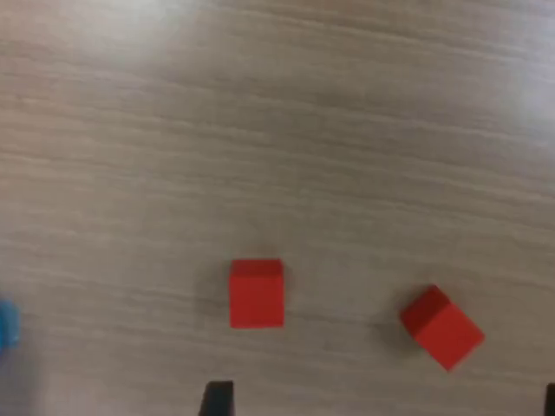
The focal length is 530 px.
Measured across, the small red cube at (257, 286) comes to 1.0 inches.
